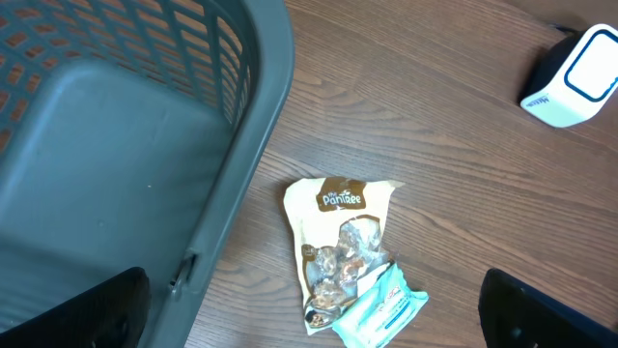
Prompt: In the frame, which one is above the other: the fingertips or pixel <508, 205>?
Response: pixel <508, 205>

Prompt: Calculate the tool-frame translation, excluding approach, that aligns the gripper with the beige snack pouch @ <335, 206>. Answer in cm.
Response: right: 3.2 cm, down: 14.1 cm

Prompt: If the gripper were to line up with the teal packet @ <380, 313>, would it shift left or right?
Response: right

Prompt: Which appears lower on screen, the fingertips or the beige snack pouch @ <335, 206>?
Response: the fingertips

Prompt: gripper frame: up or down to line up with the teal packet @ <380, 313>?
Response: down

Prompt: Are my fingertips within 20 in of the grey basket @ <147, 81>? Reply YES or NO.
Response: YES

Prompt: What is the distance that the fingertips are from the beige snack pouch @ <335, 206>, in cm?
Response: 30.9 cm

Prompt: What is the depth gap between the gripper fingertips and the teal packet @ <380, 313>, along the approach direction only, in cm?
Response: 21.9 cm

